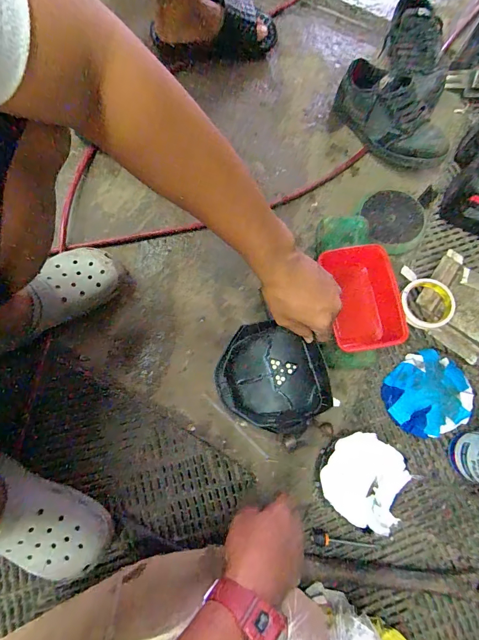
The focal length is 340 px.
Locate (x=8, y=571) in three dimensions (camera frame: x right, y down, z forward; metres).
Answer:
(-0.358, 0.388, 0.527)

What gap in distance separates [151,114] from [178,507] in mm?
557

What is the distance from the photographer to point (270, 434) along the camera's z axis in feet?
1.976

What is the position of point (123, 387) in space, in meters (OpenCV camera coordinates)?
(-0.210, 0.122, 0.615)

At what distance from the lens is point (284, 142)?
0.785m

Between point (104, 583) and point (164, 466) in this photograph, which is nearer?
point (104, 583)

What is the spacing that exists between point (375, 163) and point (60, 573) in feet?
3.051

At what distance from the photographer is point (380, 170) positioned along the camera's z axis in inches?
28.76

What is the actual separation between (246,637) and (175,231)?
1.996ft

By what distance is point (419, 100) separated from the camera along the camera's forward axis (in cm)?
65.3

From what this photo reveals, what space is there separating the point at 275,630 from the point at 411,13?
101.5cm

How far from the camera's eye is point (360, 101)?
721 millimetres

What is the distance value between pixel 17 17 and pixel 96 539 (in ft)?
1.941

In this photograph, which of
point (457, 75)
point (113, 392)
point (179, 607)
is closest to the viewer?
point (179, 607)

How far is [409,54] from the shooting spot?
0.732 metres

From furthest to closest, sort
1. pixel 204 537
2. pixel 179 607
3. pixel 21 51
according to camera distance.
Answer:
pixel 204 537 → pixel 179 607 → pixel 21 51

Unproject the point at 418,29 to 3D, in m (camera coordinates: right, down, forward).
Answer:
(0.368, -0.596, 0.699)

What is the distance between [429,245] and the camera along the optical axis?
0.672 m

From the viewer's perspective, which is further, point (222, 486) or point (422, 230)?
point (422, 230)

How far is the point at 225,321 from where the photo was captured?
0.654m

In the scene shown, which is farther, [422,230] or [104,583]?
[422,230]

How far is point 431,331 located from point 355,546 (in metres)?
0.393

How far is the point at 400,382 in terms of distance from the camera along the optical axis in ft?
1.969
